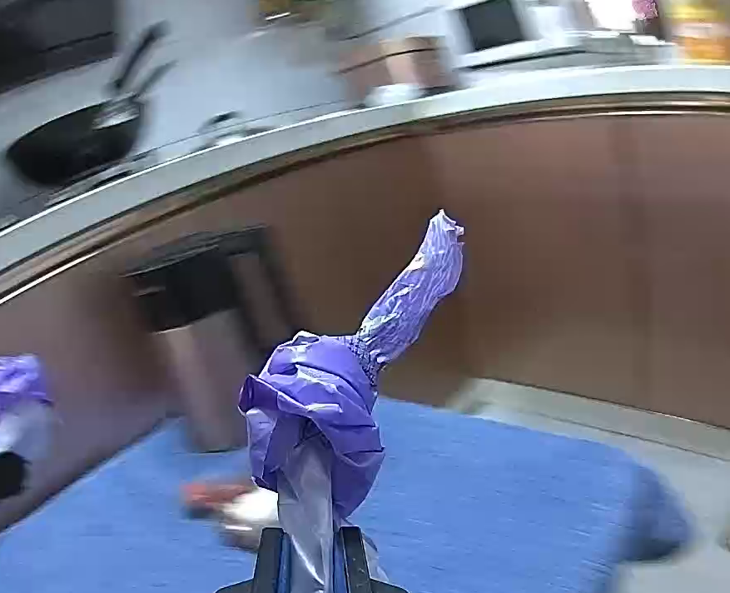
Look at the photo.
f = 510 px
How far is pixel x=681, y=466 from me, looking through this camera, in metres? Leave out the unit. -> 0.926
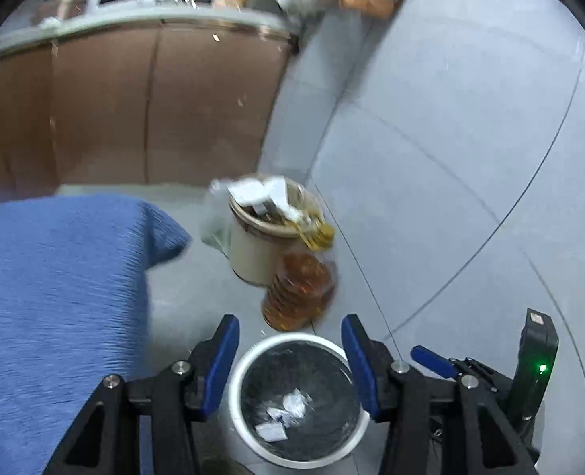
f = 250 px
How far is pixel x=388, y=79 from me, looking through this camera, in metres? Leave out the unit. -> 0.461
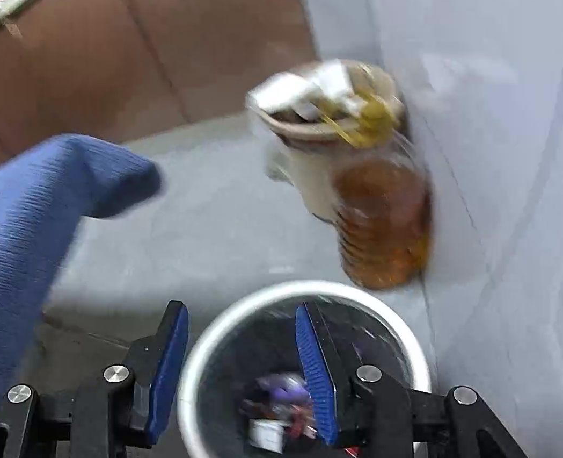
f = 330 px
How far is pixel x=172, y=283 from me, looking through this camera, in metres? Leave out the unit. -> 0.752
